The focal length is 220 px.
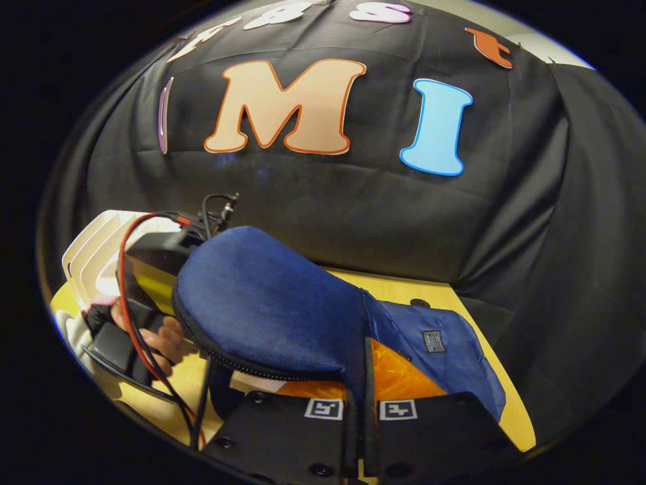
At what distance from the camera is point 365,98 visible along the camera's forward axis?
399 millimetres

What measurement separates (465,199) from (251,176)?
55.4 cm

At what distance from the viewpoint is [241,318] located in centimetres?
9.1

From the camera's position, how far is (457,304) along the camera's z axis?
1.493ft

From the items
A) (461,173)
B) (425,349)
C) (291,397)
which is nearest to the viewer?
(291,397)

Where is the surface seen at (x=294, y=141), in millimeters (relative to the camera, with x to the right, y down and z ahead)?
(-78, -269, 456)

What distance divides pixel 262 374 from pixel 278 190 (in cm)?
49.1

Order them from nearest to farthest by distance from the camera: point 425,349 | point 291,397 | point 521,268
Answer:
point 291,397 < point 425,349 < point 521,268

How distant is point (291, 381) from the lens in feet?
0.282

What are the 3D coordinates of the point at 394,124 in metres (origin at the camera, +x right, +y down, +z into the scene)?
(0.153, -0.320, 0.417)

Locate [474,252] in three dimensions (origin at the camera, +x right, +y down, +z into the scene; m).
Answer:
(0.432, 0.030, 0.506)

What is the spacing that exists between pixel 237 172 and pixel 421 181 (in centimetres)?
46.2

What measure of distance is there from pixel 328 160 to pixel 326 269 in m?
0.325

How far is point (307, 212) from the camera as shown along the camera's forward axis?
53.2cm

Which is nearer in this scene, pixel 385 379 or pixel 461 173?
pixel 385 379

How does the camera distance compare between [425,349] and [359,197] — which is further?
[359,197]

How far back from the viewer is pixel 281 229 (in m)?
0.563

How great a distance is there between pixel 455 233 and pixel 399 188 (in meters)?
0.209

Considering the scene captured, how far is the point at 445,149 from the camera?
16.48 inches

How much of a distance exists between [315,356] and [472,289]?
0.669 m

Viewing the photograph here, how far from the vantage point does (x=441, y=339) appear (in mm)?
263

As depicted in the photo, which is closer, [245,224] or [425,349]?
[425,349]

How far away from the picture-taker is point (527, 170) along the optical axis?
0.384 meters
